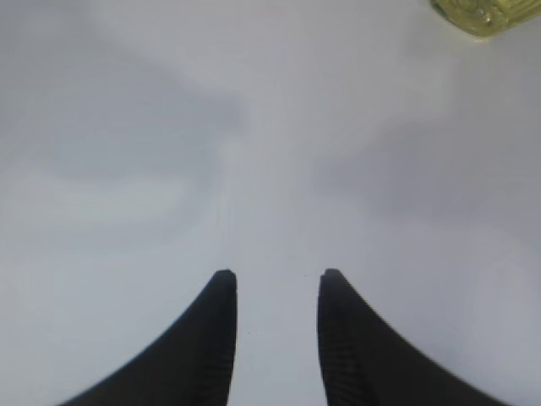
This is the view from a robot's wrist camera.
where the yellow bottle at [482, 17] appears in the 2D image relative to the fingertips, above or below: above
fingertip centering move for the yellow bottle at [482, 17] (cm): 13.4 right, 7.9 up
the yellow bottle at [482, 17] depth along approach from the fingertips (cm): 19.4
